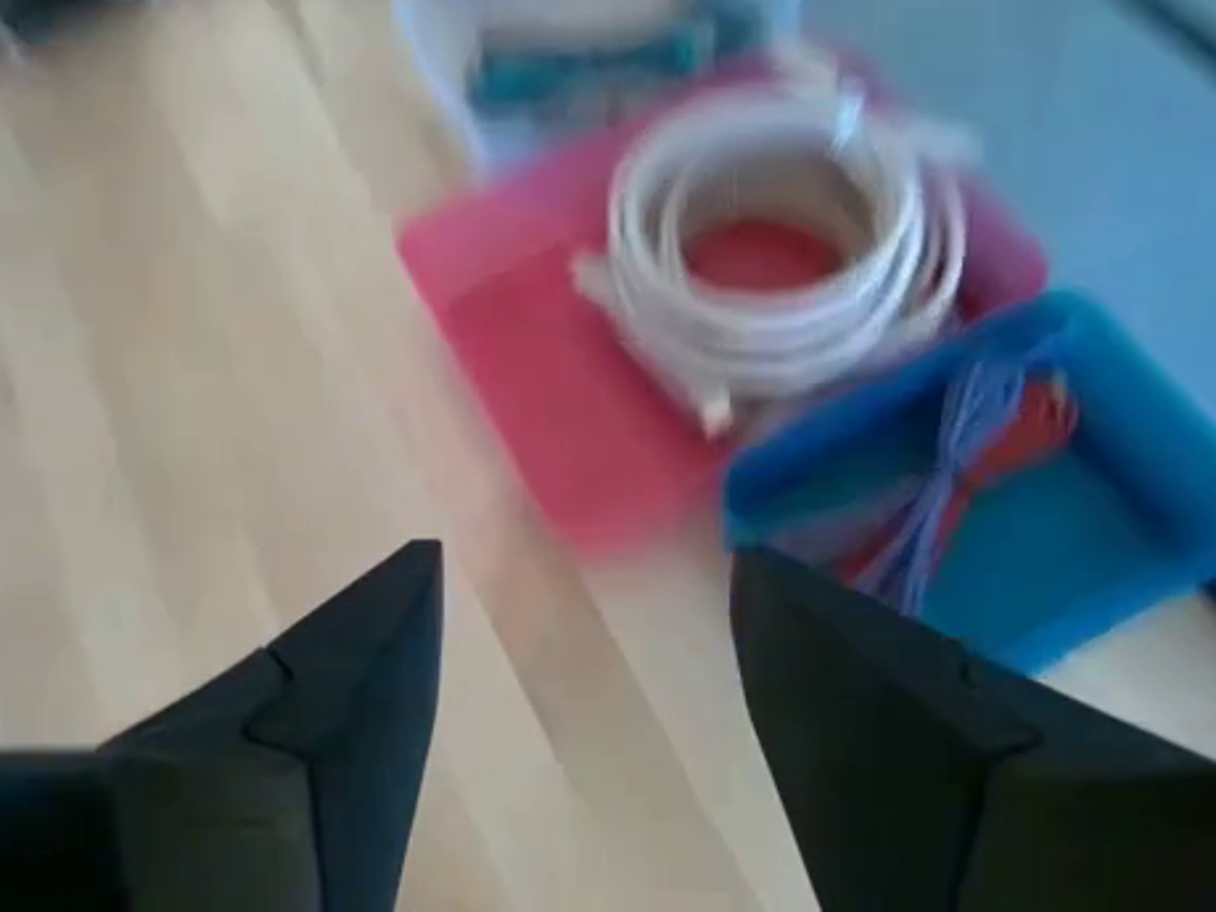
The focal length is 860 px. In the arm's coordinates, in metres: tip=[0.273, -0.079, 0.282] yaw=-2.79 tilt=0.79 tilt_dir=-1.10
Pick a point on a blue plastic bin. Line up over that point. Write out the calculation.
Blue plastic bin: at (1114, 527)
Where the gripper would land: (618, 746)
Gap right in the image: about 0.232 m
Gap up in the image: about 0.092 m
Image right, in the arm's axes = (cos(yaw), sin(yaw)) = (cos(-2.79), sin(-2.79)) = (-0.939, -0.344)
Image up, in the arm's axes = (-sin(yaw), cos(yaw)) = (0.344, -0.939)
Move = gap right * image right + gap up * image up = 0.232 * (-0.939, -0.344) + 0.092 * (0.344, -0.939) = (-0.186, -0.166) m
Goal = tip + move = (0.273, -0.079) + (-0.186, -0.166) = (0.087, -0.245) m
Distance to move = sqrt((-0.186)^2 + (-0.166)^2) = 0.249 m
Lined up already (within 0.02 m)? 0.249 >= 0.02, so no
